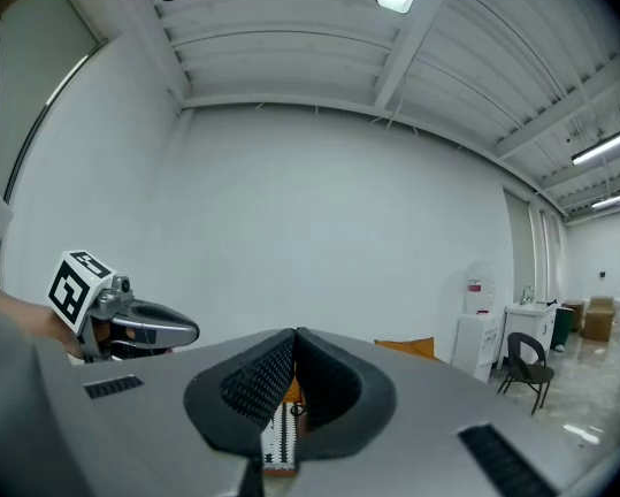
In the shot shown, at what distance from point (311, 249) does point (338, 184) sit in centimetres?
63.4

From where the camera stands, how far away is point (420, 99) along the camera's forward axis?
136.7 cm

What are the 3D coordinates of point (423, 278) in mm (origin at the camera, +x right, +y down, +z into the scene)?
(1048, 284, 1464)

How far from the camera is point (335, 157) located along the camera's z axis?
5.019ft

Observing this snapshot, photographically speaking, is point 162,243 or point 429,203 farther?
point 429,203

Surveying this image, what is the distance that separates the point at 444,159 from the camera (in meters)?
1.71

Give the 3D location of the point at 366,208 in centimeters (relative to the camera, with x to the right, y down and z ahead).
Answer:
(50.0, -34.6, 148.9)

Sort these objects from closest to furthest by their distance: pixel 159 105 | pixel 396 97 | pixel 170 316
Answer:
pixel 170 316
pixel 159 105
pixel 396 97

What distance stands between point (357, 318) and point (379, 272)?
418 millimetres

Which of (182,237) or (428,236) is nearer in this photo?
(182,237)

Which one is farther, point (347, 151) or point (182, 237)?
point (347, 151)

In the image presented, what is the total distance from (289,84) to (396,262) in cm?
199.8

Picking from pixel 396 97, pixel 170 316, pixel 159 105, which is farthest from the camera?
pixel 396 97

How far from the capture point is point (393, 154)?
1.62 meters

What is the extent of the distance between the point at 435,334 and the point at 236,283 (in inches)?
73.43

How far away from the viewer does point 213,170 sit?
1379 millimetres

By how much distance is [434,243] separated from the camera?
1527mm

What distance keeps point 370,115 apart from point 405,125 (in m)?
0.47

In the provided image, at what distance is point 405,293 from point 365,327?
459mm

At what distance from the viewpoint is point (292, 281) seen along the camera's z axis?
4.380 ft

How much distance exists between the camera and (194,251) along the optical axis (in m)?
1.27

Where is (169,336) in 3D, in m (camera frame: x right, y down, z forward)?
(-0.163, 0.107, 0.157)

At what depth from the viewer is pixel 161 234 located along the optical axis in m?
1.25
